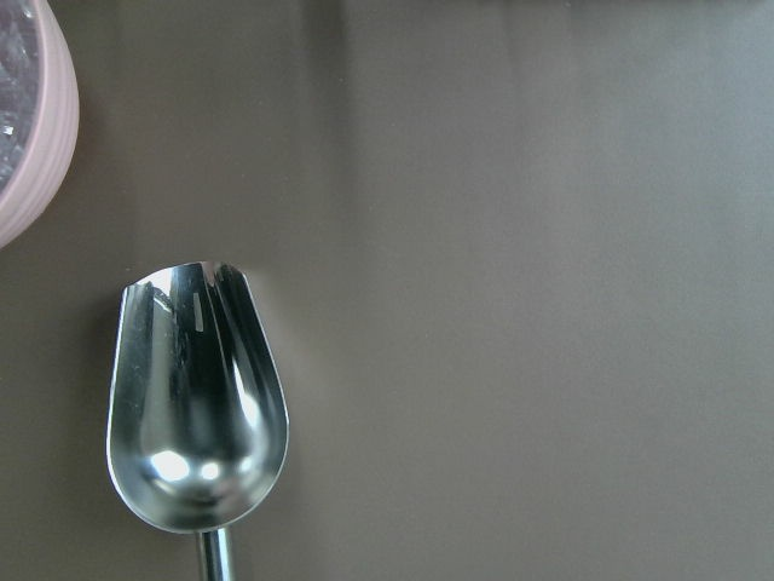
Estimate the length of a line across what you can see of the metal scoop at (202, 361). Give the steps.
Actual span: about 14.7 cm
Edges: (189, 533), (211, 262)
Span in the image = sqrt((211 - 189)^2 + (533 - 262)^2) = 272 px
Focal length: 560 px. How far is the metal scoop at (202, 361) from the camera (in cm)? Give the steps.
Depth = focal length * actual span / span in the image = 560 * 14.7 / 272 = 30.3 cm
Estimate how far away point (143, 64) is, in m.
0.334
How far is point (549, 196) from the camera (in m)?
0.342
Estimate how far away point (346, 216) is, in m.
0.337
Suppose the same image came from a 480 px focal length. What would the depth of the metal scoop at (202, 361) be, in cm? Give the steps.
Depth = focal length * actual span / span in the image = 480 * 14.7 / 272 = 25.9 cm
